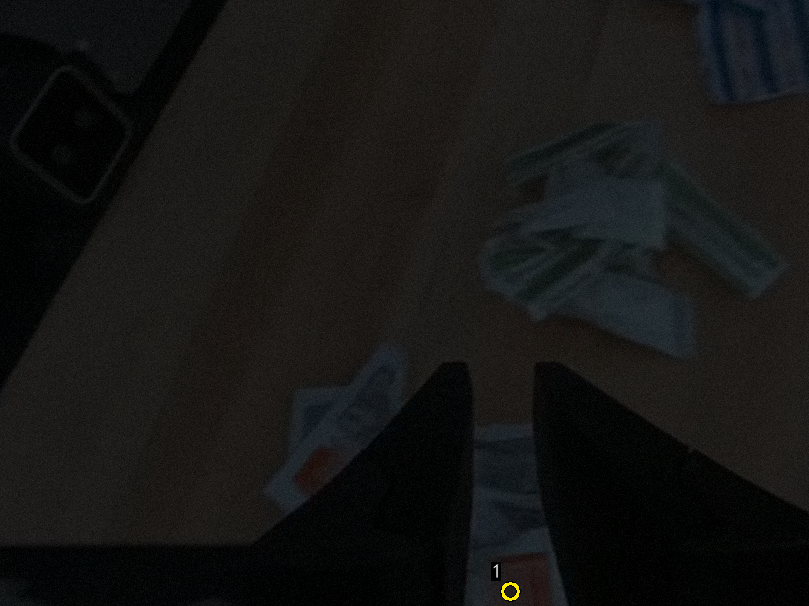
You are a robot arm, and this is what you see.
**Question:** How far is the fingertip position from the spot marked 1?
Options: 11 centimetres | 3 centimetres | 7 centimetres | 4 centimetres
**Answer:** 11 centimetres

